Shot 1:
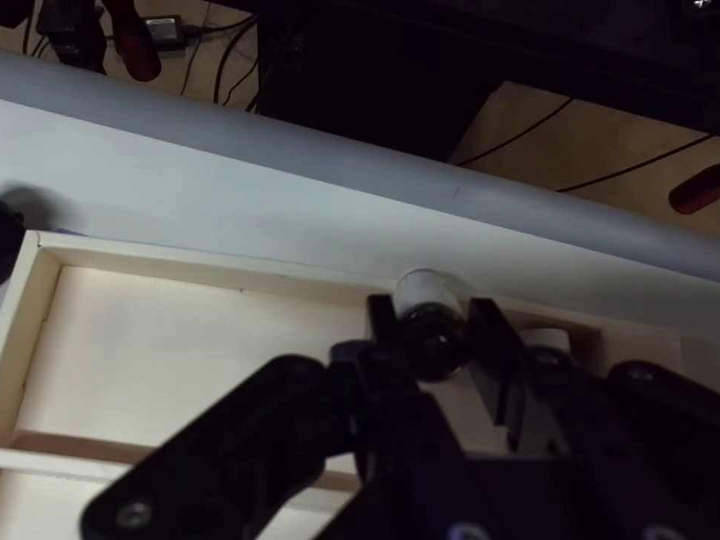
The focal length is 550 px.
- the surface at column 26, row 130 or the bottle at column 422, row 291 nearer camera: The bottle at column 422, row 291.
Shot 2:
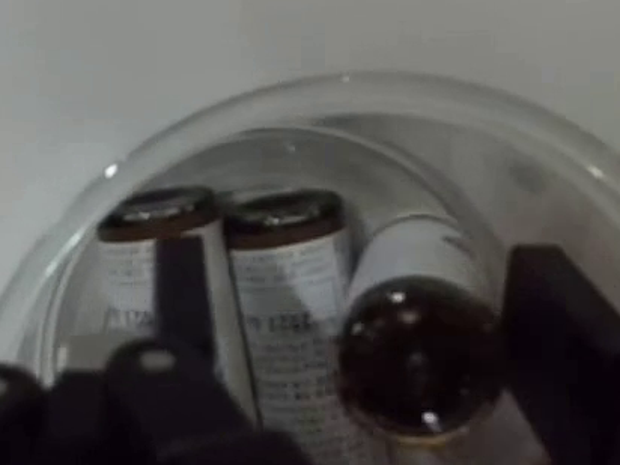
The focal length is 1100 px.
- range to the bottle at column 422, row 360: 185 mm.
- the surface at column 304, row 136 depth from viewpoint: 229 mm.
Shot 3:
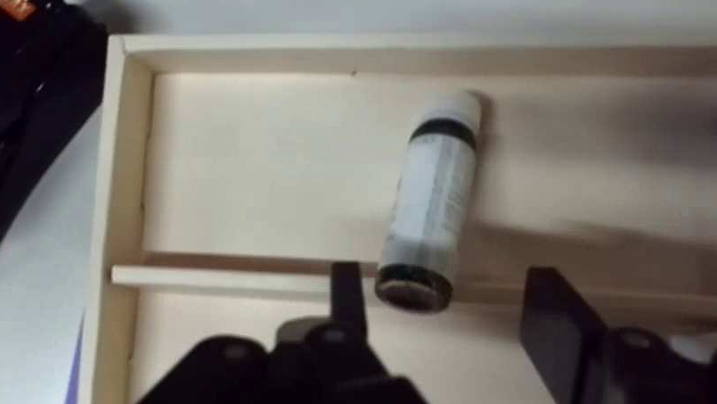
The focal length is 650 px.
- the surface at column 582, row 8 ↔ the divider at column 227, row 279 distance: 168 mm.
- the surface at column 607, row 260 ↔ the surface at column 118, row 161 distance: 181 mm.
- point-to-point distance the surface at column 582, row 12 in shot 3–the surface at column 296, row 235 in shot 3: 138 mm.
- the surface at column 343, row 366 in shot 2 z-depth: 189 mm.
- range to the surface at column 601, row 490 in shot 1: 80 mm.
